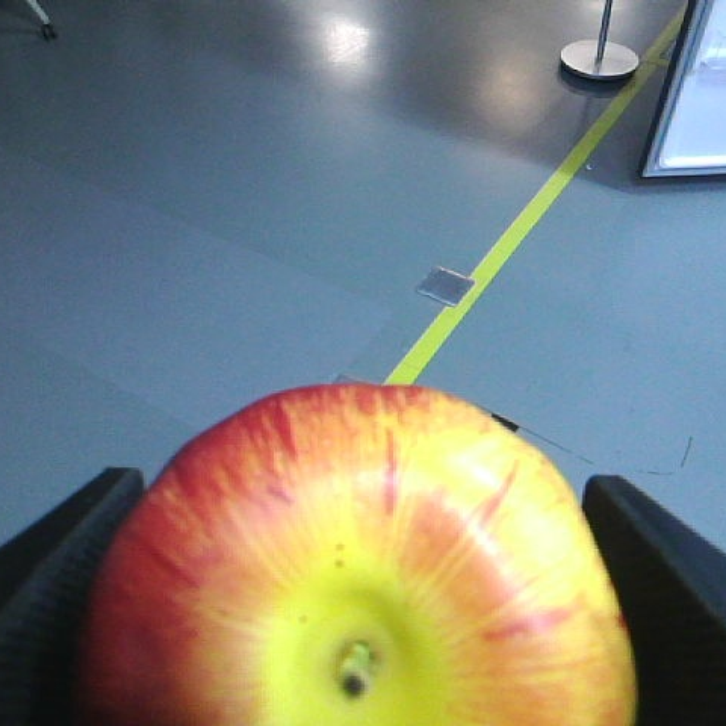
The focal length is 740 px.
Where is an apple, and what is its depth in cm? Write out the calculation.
Location: (357, 555)
Edges: (108, 555), (598, 555)
Size in the image = 598 - 108 = 490 px
True size ≈ 6.2 cm
Distance = focal length · true size / size in the image = 740 · 6.2 / 490 = 9.4 cm
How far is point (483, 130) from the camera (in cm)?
243.0
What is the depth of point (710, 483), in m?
1.487
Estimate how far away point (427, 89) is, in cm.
263.0
